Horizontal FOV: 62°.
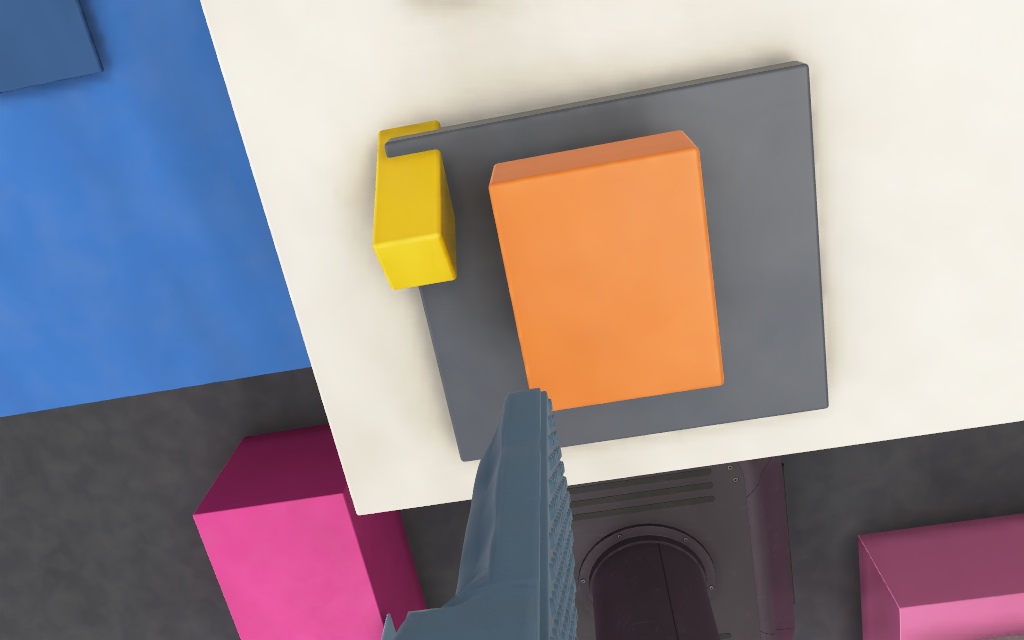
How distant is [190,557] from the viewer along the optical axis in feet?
4.872

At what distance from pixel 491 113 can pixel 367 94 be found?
2.29 inches

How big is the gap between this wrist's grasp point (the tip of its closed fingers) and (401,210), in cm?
18.9

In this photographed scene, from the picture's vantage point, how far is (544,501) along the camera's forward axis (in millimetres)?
153

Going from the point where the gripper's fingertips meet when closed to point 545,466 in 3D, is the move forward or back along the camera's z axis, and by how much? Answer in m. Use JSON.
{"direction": "back", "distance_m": 0.037}

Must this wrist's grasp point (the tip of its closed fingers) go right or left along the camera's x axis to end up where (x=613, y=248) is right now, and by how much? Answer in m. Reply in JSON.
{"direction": "right", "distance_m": 0.027}

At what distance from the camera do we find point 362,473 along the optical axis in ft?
1.543

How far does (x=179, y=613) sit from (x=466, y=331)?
1362 millimetres

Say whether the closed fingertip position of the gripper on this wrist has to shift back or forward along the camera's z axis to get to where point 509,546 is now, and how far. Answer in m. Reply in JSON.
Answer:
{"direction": "back", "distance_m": 0.060}

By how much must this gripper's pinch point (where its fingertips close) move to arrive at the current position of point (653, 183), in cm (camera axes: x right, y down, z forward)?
(4.1, -8.2, 11.8)

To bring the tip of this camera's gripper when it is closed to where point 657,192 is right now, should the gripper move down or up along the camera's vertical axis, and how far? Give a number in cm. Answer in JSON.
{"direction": "up", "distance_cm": 7.9}

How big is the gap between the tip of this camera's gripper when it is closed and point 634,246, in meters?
0.145

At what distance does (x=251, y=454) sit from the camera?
1324 millimetres

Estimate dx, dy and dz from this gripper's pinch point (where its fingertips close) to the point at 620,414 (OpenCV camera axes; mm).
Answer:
(43, 17, 230)

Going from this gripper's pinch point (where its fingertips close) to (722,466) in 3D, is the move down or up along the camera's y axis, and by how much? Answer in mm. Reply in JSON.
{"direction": "down", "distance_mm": 168}

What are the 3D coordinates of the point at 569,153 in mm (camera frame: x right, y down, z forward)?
(23, -68, 347)

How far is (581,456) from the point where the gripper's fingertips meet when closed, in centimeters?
26.5

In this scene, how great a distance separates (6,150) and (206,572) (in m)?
1.000

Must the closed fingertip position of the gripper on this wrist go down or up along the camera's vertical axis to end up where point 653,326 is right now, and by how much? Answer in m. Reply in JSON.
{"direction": "up", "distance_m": 0.029}

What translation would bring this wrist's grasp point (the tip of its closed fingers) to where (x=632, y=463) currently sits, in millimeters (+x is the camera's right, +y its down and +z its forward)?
(54, 47, 261)
